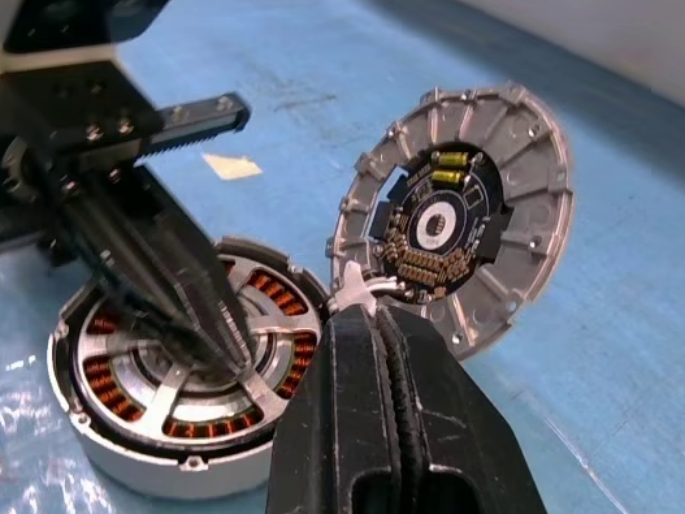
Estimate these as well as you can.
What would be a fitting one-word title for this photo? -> Disassembly
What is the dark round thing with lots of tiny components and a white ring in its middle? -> It is a circuit board.
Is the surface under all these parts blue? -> Yes, it's blue.
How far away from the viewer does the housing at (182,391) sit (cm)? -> 15.7 cm
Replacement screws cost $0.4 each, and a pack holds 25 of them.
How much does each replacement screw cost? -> Each replacement screw costs $0.4.
